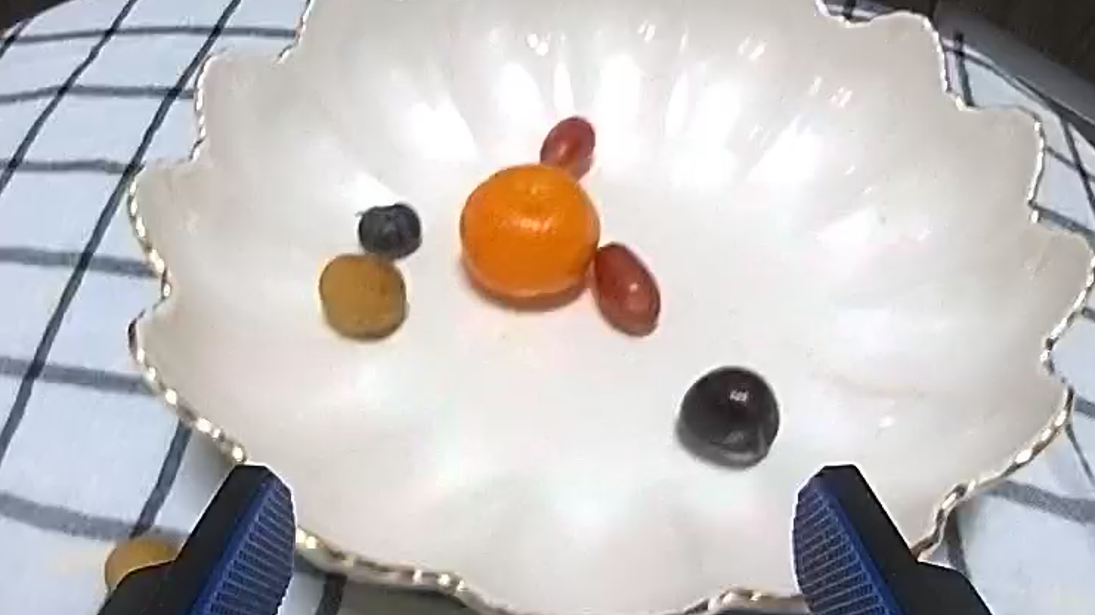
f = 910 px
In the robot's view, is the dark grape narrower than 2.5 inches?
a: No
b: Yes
b: Yes

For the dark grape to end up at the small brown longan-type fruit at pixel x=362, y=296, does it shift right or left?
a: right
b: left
b: left

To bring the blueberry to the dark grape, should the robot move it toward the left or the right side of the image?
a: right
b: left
a: right

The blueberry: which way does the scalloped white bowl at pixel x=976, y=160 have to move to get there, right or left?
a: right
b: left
b: left

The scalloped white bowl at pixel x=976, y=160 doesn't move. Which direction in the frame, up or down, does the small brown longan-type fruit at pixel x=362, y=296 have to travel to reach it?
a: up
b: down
a: up

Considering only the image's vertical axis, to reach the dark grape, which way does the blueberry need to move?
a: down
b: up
a: down

